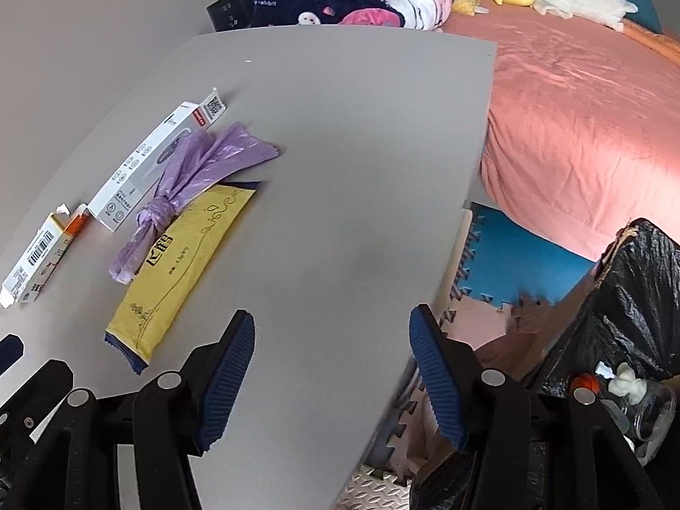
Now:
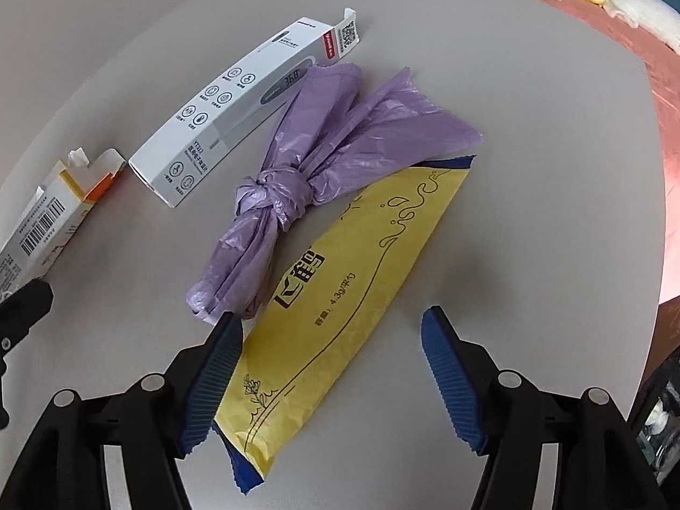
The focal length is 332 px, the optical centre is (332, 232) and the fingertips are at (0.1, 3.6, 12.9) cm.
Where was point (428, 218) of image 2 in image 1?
[228, 218]
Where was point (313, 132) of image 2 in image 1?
[174, 175]
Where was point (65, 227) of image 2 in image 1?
[54, 248]
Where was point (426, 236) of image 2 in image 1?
[226, 228]
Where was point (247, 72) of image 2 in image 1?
[148, 145]
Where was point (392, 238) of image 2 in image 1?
[208, 228]
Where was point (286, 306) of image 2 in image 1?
[153, 265]
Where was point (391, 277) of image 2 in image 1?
[207, 249]
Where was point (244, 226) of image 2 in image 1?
[139, 231]
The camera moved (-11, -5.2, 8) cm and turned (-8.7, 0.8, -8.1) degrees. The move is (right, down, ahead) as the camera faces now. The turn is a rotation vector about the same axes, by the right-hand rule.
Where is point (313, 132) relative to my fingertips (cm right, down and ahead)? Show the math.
Same point in image 1: (174, 175)
Lens distortion: too large to triangulate
Estimated depth: about 14.9 cm
Right of the camera = (x - centre x) * depth / focal length = (313 - 332) * 14.9 / 332 = -0.9 cm
Down from the camera = (y - centre y) * depth / focal length = (132 - 232) * 14.9 / 332 = -4.5 cm
Offset = (right, down, depth) - fingertips = (-0.9, -4.5, 14.9) - (0.1, 3.6, 12.9) = (-1.0, -8.1, 2.0) cm
Between the fingers? no
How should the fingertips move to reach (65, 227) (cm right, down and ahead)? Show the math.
Same point in image 1: (54, 248)
Lens distortion: too large to triangulate
Estimated depth: about 14.1 cm
Right of the camera: about -15.0 cm
Down from the camera: about -0.3 cm
Offset = (right, down, depth) - fingertips = (-15.0, -0.3, 14.1) - (0.1, 3.6, 12.9) = (-15.1, -3.9, 1.2) cm
Between the fingers? no
